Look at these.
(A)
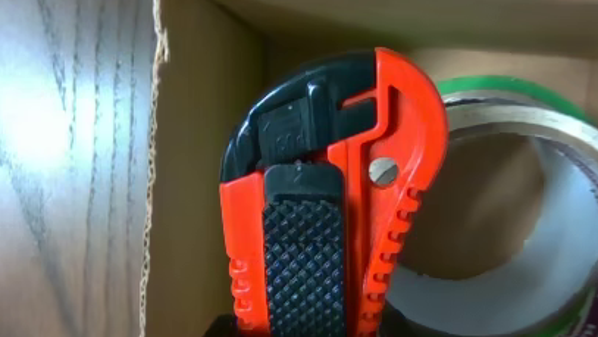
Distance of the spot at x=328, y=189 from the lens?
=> 7.9 cm
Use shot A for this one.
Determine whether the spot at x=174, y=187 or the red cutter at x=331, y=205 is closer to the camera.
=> The red cutter at x=331, y=205
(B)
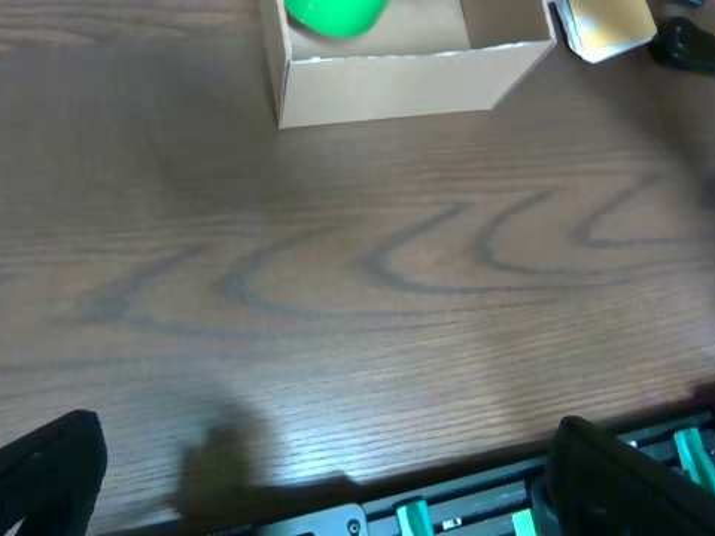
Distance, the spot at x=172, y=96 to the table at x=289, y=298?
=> 19.0 cm
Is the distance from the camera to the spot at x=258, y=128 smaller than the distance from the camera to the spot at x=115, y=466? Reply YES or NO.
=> NO
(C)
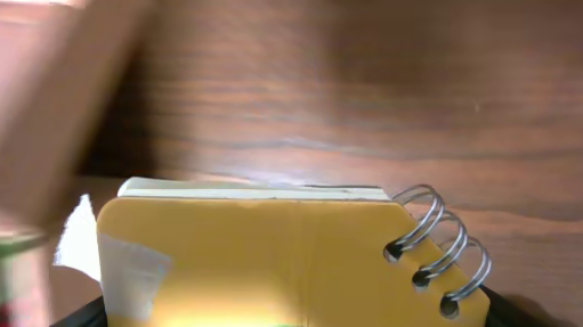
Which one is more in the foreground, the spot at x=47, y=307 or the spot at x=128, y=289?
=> The spot at x=128, y=289
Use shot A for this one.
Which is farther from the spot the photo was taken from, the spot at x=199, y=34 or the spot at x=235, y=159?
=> The spot at x=199, y=34
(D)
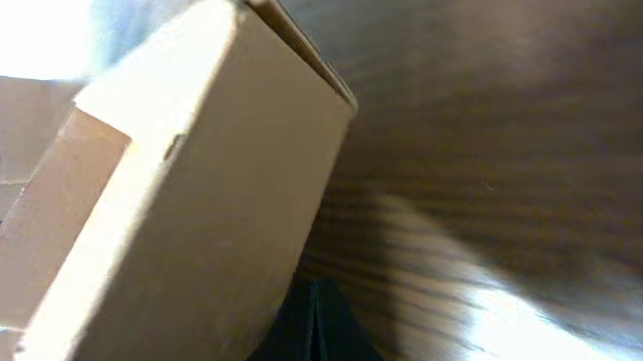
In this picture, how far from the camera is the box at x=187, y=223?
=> 6.6 cm
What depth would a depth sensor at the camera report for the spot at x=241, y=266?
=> 7.8 cm
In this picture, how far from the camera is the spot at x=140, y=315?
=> 6.3 cm
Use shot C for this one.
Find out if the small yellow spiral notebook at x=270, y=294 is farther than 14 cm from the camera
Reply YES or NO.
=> NO
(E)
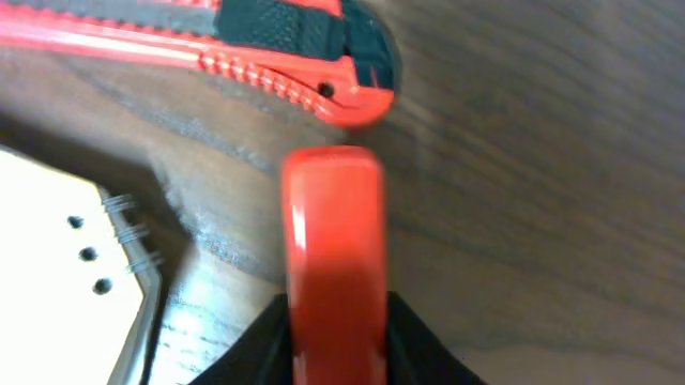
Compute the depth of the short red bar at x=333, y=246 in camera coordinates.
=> 7.6 cm
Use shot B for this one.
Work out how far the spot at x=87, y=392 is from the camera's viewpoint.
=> 33.2 cm
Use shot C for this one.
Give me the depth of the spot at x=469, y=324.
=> 7.0 cm
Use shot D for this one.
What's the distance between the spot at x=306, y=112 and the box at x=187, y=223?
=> 3.8 cm
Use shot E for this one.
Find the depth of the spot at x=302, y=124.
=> 10.7 cm
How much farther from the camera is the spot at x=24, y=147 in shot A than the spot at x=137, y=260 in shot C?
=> 14.9 cm
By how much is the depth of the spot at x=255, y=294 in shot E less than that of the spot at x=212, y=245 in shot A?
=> 4.2 cm
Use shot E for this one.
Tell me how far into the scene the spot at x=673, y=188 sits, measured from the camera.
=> 13.0 cm
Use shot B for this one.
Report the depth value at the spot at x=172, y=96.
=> 38.1 cm
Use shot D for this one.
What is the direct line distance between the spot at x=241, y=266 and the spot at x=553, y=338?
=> 8.5 cm
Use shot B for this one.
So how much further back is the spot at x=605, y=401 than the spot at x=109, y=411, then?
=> 8.1 cm
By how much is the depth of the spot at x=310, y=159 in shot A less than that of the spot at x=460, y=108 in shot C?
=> 11.5 cm
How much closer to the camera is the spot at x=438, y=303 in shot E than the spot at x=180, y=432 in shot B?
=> 22.4 cm
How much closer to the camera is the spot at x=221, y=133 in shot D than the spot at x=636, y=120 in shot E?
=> 5.9 cm
